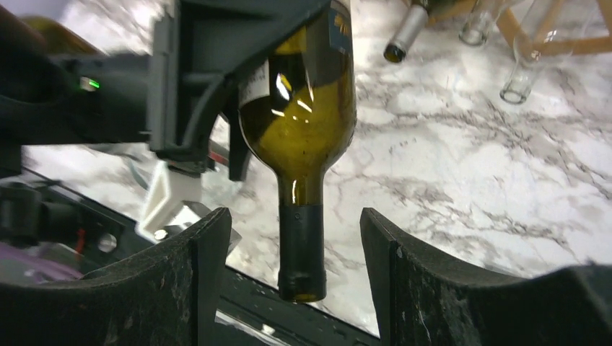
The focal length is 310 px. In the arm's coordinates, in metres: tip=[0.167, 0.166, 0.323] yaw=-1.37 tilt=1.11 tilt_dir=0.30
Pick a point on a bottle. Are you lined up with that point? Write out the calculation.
Bottle: at (298, 114)
Going straight down, the gripper lands at: (310, 220)
Offset right in the image ≈ -0.002 m
Offset up in the image ≈ 0.056 m
Image right, in the arm's axes = (cos(yaw), sin(yaw)) = (cos(-1.37), sin(-1.37)) = (0.199, -0.980)
Image up, in the arm's axes = (-sin(yaw), cos(yaw)) = (0.980, 0.199)
Move = offset right × image right + offset up × image up = -0.002 × (0.199, -0.980) + 0.056 × (0.980, 0.199) = (0.054, 0.013) m
New position = tip + move = (0.167, 0.166) + (0.054, 0.013) = (0.221, 0.179) m
Length of the move = √(0.054² + 0.013²) = 0.056 m
Lined up (within 0.02 m)? 0.056 ≥ 0.02, so no
